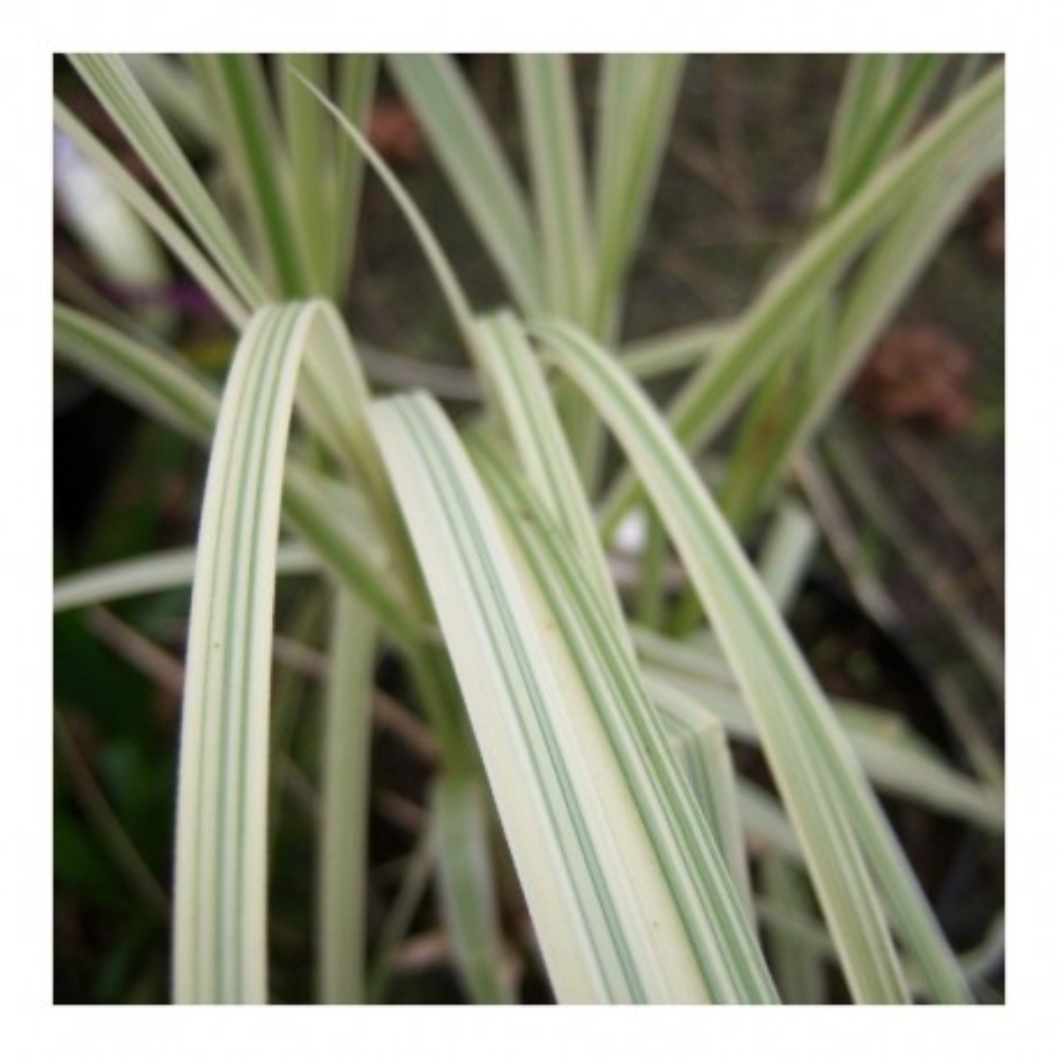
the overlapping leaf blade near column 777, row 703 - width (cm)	1.0
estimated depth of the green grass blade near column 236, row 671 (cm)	21.9
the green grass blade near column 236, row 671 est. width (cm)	1.0
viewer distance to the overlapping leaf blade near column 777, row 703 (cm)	25.8
